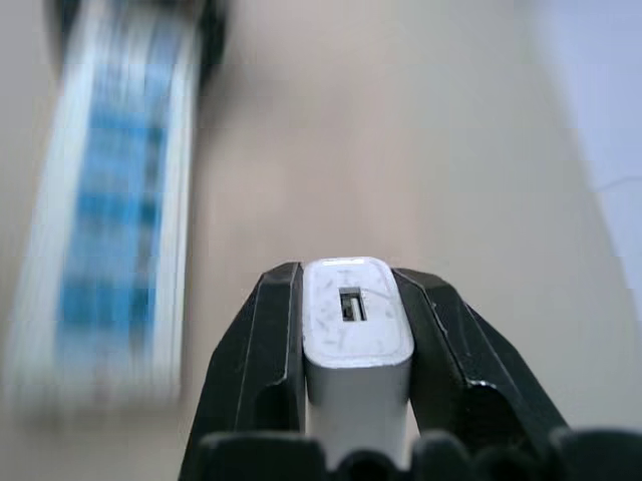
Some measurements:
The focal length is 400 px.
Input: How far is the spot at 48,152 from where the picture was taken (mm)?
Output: 190 mm
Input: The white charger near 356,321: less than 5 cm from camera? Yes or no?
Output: no
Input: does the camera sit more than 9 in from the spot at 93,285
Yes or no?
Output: no
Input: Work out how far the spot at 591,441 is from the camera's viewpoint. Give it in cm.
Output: 4.9 cm
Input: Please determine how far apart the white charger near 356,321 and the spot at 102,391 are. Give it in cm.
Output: 13.7 cm
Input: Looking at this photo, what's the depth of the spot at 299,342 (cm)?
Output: 7.0 cm
